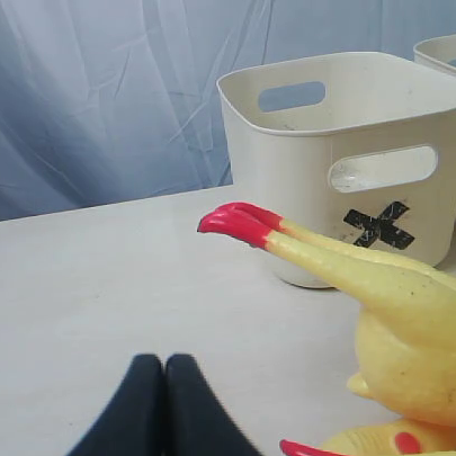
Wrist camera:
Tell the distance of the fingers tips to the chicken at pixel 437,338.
It's 7.6in.
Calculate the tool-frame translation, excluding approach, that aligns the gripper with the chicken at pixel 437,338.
Shift 5.1in to the right and 2.4in down.
